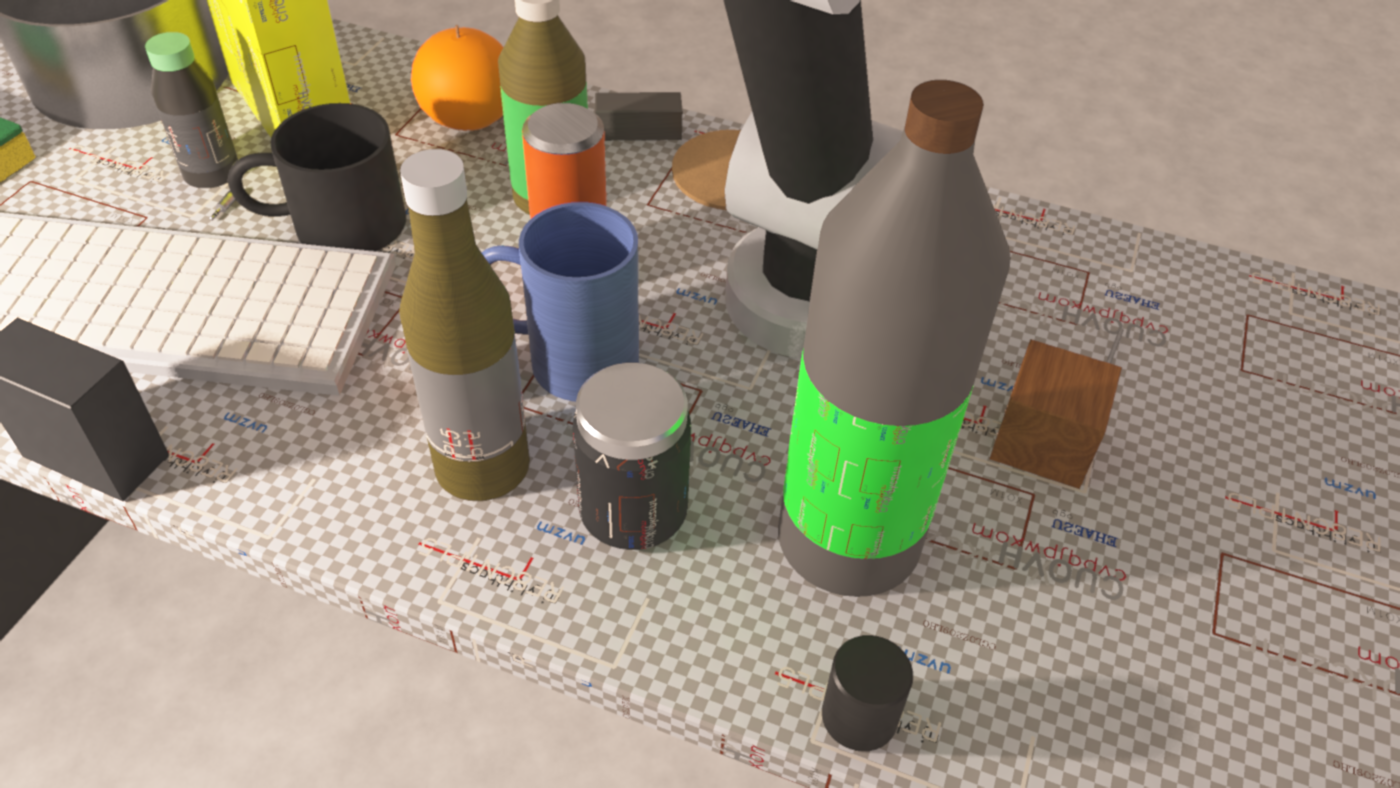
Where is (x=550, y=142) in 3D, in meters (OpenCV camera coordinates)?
(-0.095, -0.160, 0.745)

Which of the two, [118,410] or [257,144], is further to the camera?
[257,144]

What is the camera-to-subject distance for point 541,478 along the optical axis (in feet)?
2.412

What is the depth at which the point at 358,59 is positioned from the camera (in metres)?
1.037

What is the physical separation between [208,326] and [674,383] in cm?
34.7

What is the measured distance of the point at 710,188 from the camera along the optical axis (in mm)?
926

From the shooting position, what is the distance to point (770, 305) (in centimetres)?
79.5

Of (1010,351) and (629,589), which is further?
(1010,351)

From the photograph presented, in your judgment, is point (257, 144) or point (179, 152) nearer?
point (179, 152)

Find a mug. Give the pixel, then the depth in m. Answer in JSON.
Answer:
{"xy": [576, 308], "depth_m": 0.714}

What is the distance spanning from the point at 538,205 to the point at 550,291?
0.102 metres

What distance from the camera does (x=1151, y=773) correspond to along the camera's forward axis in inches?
24.37

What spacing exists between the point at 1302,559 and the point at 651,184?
533 millimetres

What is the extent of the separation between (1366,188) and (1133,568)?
1.867 metres

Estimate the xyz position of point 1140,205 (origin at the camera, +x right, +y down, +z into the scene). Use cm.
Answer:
(80.8, -34.6, 215.0)

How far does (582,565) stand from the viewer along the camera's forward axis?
69.3cm

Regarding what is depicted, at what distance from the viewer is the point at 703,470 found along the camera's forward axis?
74.4 centimetres

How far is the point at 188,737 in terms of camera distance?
141.0 cm
